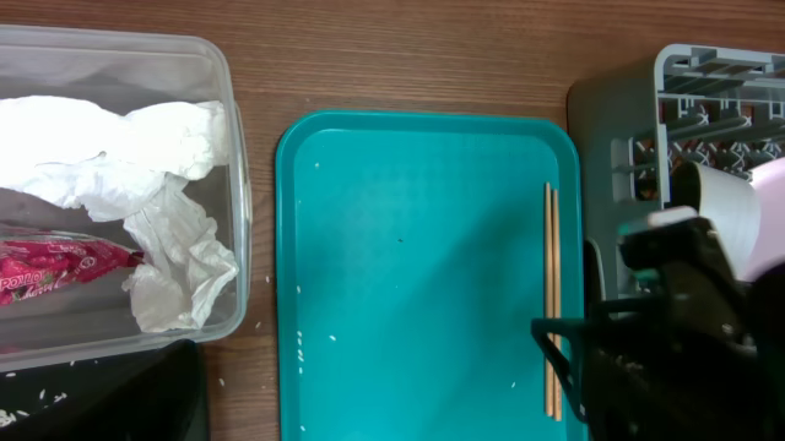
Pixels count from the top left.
How far does the TCP still need to travel forward to reach the level of the teal tray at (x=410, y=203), in inches?
=> 11.0in
How far off is the red wrapper from the hand's fingertips, in inches?
=> 10.1in
Left of the end effector or right of it, where's the teal tray?
=> Right
